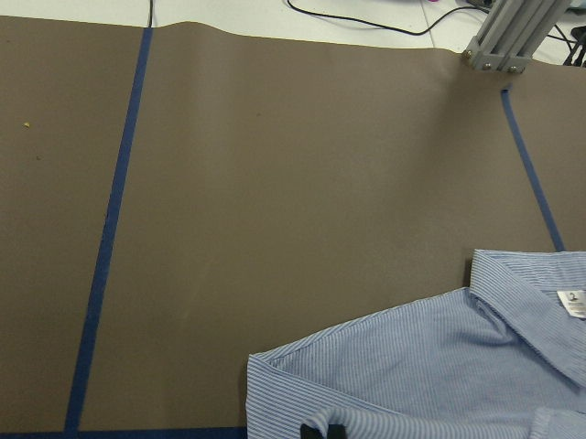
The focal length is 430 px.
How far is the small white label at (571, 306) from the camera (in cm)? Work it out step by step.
True size ≈ 2.1 cm
Endpoints: (571, 291), (571, 315)
Size in the image = 315 - 291 = 24 px
Depth = focal length · true size / size in the image = 430 · 2.1 / 24 = 37.6 cm
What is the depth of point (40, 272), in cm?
32.0
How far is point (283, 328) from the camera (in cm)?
32.3
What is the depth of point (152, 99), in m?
0.415
